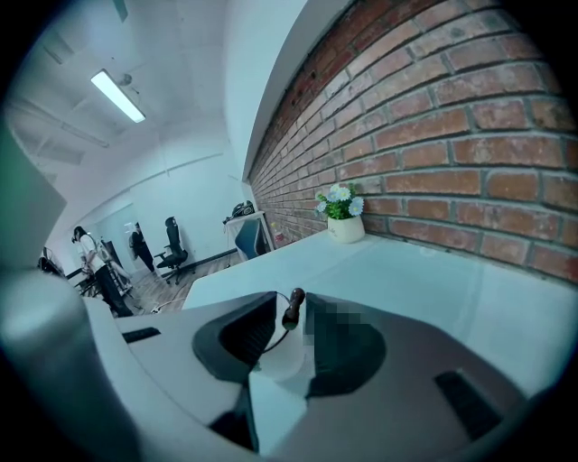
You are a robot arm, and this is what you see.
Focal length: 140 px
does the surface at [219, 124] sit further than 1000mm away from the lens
yes
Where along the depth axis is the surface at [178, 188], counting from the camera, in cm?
about 223.6cm
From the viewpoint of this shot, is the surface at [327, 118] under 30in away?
yes
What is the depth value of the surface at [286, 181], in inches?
about 36.3in
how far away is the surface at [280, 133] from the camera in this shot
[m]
about 0.751m
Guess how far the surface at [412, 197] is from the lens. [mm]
about 256mm
